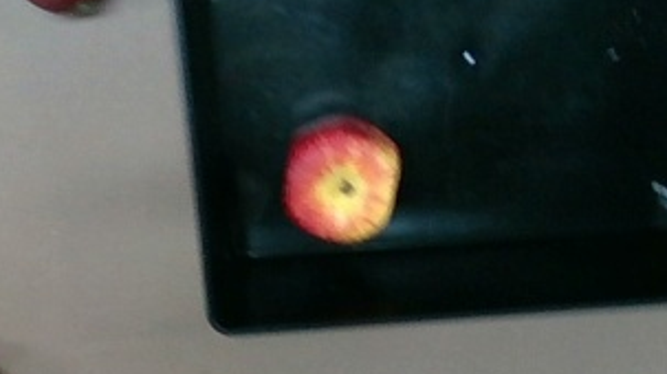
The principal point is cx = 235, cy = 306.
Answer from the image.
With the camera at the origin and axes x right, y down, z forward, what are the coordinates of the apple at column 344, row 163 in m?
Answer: (0.059, -0.077, 0.461)
